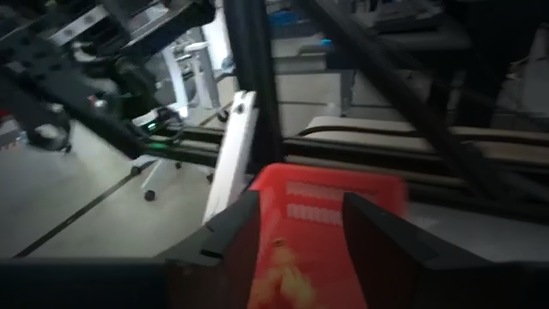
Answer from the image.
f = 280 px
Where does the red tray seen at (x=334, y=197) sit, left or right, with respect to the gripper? right
